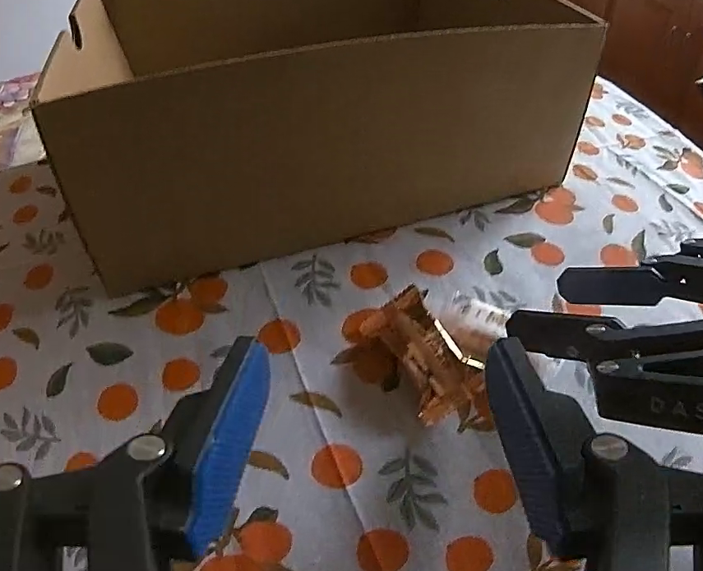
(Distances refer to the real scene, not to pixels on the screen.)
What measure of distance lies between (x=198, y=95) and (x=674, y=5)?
1.537 metres

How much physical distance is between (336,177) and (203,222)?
0.231 feet

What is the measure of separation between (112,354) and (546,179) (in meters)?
0.287

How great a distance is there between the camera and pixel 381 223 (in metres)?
0.290

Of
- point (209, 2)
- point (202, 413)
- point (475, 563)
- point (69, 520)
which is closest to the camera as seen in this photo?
point (69, 520)

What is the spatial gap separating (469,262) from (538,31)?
133mm

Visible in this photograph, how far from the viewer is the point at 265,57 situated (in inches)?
7.32

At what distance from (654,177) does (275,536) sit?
36.0 cm

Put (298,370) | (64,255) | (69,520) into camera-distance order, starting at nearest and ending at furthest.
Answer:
(69,520), (298,370), (64,255)

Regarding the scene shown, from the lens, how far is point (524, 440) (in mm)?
84

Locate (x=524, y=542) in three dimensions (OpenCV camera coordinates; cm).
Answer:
(6.7, 10.6, 17.7)

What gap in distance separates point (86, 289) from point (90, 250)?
45mm

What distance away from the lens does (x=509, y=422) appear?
0.306ft

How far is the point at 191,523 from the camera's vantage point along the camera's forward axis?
2.72 inches

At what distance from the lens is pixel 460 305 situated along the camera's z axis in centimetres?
24.8

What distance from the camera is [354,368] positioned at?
0.771 ft

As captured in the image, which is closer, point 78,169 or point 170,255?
point 78,169

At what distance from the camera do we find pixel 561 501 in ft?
0.218

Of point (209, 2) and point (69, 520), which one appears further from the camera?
point (209, 2)

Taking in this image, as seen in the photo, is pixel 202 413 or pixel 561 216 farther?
pixel 561 216

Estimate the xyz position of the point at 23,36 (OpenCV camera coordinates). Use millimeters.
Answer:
(-1295, -904, 1474)

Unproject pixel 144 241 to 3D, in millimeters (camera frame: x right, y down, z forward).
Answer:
(-103, -20, 235)

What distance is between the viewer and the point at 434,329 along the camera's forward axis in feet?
0.741
